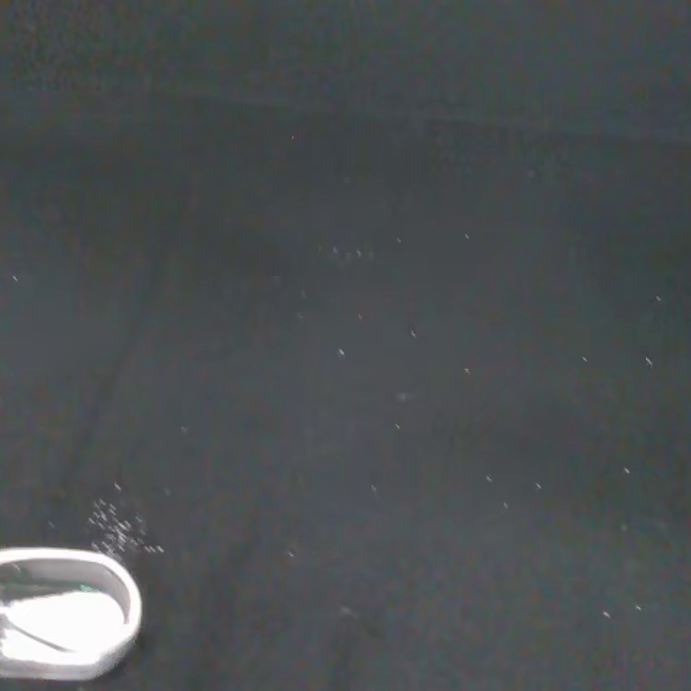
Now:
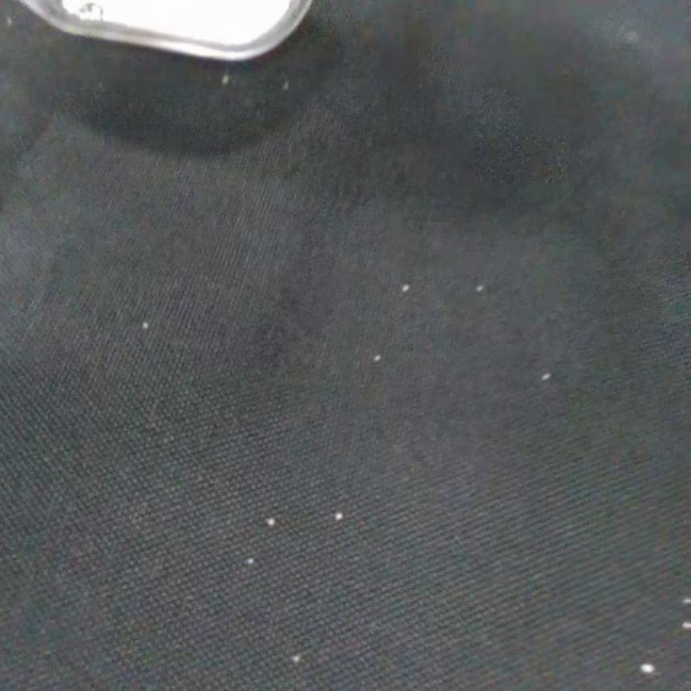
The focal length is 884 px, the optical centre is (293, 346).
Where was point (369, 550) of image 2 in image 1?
out of view
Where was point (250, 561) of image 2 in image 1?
out of view
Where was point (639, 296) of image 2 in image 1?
out of view
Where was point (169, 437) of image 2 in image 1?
out of view
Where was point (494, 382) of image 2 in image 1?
out of view
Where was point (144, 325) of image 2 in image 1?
out of view
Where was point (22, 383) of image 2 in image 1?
out of view
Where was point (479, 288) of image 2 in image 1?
out of view
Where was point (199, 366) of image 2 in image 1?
out of view
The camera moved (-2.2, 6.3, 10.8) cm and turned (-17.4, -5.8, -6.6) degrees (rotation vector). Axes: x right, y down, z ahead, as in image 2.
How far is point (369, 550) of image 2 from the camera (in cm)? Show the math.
Same point in image 1: out of view, so can't triangulate
Estimated depth ≈ 12.9 cm
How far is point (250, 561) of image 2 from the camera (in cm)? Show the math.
Same point in image 1: out of view, so can't triangulate
Estimated depth ≈ 12.7 cm
